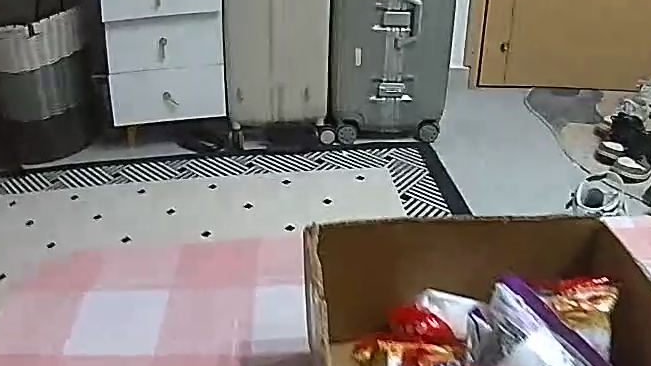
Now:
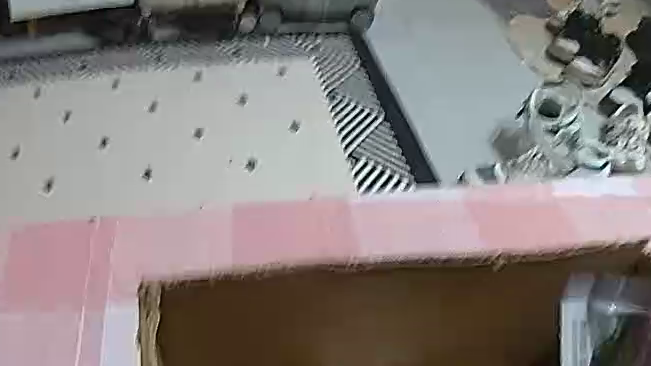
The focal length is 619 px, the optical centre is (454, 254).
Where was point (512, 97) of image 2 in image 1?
[562, 193]
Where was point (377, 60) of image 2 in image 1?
[443, 167]
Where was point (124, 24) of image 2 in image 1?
[217, 135]
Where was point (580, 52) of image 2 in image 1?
[625, 151]
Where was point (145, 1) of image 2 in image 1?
[235, 115]
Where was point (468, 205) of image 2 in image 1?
hidden
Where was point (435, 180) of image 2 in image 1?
hidden
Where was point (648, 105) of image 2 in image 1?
out of view
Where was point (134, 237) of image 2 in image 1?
[273, 251]
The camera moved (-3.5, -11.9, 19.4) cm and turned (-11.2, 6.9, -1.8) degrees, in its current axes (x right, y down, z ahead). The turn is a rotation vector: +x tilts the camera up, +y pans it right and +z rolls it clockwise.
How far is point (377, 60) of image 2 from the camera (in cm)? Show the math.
In image 1: (443, 167)
Lens distortion: too large to triangulate
Depth by eye ~ 177.6 cm
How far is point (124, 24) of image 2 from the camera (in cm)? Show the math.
In image 1: (217, 135)
Lens distortion: too large to triangulate
Depth by eye ~ 161.5 cm
